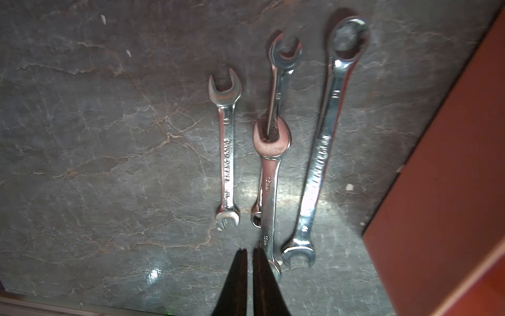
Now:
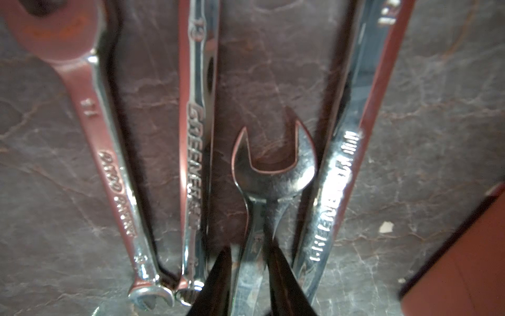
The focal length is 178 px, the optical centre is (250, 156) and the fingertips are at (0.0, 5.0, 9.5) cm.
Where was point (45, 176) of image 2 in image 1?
[192, 149]
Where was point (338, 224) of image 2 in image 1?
[323, 180]
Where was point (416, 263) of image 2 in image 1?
[368, 212]
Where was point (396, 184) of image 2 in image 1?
[351, 163]
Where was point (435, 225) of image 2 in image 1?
[375, 187]
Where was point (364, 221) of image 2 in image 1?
[338, 182]
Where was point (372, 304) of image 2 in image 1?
[347, 240]
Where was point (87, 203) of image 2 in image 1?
[206, 163]
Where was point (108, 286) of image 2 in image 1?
[200, 214]
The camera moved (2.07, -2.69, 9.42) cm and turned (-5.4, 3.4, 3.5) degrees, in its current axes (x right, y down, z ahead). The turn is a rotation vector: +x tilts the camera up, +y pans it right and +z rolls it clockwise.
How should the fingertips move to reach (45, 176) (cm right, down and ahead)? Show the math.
Match in image 1: (192, 149)
Lens distortion: small
With the camera's turn undone = (192, 149) rotated by (5.4, -3.4, -3.5) degrees = (179, 136)
Parallax in x = 179 - 45 = 134 px
Pixels from centre = 179 - 250 = -71 px
Depth = (focal length · move right - pixels from centre · move ahead) / parallax = (178 · 2.07 - (-71) · 9.42) / 134 = (368.46 - (-668.82)) / 134 = 1037.28 / 134 = 7.7 cm
Right of the camera = (x - centre x) · depth / focal length = (45 - 250) · 7.7 / 178 = -8.9 cm
Down from the camera = (y - centre y) · depth / focal length = (176 - 156) · 7.7 / 178 = 0.9 cm
Offset = (right, down, depth) - fingertips = (-8.9, 0.9, 7.7) - (0.0, 5.0, 9.5) = (-8.9, -4.1, -1.8) cm
Between the fingers? no
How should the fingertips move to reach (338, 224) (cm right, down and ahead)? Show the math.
Match in image 1: (323, 180)
Lens distortion: small
With the camera's turn undone = (323, 180) rotated by (5.4, -3.4, -3.5) degrees = (311, 159)
Parallax in y = 159 - 224 = -65 px
Pixels from centre = 159 - 156 = 3 px
Depth = (focal length · move down - pixels from centre · move ahead) / parallax = (178 · (-2.69) - 3 · 9.42) / (-65) = (-478.82 - 28.26) / (-65) = -507.08 / (-65) = 7.8 cm
Right of the camera ≈ 3.9 cm
Down from the camera ≈ 2.8 cm
Offset = (right, down, depth) - fingertips = (3.9, 2.8, 7.8) - (0.0, 5.0, 9.5) = (3.9, -2.2, -1.7) cm
Between the fingers? no
